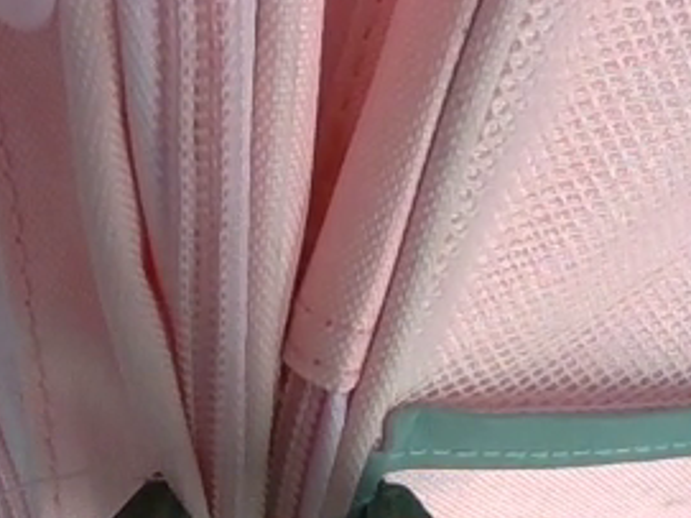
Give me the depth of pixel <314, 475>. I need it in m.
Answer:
The depth is 0.134 m.
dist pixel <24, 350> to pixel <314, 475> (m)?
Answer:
About 0.040 m.
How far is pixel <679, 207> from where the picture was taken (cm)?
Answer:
It's 15.4 cm away.
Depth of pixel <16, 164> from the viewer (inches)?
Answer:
Looks like 5.0 in.
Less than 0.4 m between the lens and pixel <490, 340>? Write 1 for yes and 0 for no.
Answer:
1
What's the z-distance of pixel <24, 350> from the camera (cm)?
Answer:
I'd estimate 13.8 cm.
